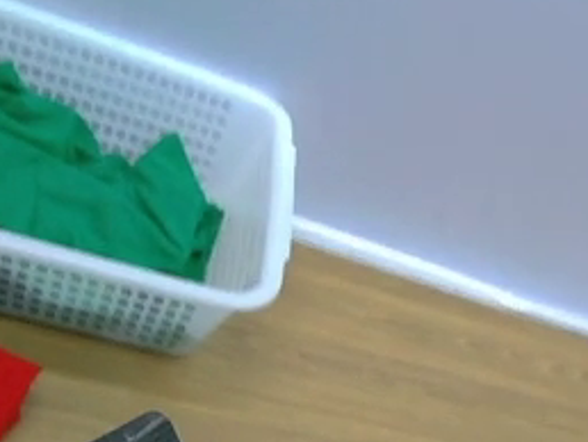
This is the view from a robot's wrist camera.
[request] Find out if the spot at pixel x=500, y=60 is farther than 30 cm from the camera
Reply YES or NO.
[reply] YES
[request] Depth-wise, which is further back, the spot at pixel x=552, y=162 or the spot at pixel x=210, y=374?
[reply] the spot at pixel x=552, y=162
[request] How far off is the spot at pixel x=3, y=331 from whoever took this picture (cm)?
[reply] 64.9 cm
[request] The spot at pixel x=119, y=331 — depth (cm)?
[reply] 65.8 cm
